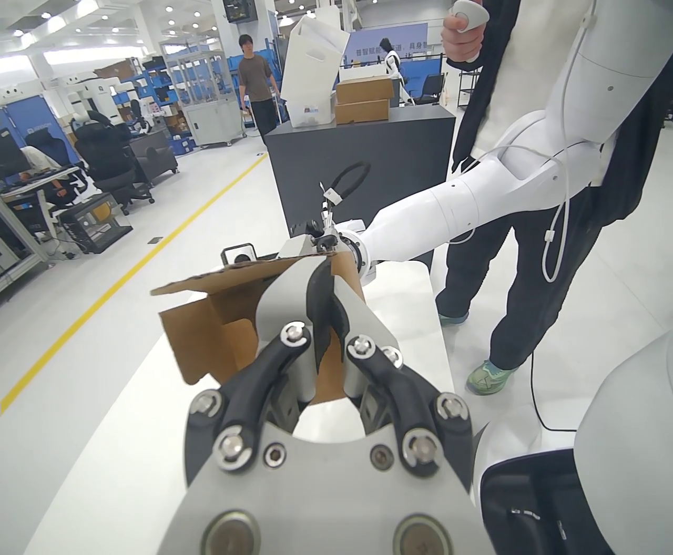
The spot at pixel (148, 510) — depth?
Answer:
0.31 meters.
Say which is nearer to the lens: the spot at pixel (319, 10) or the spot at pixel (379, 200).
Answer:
The spot at pixel (379, 200).
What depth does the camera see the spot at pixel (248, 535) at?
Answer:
0.05 meters.
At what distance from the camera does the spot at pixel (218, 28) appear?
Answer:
5.01 meters.
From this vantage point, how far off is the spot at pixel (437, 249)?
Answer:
1.73 meters.
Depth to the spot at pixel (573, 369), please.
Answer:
1.02 meters.
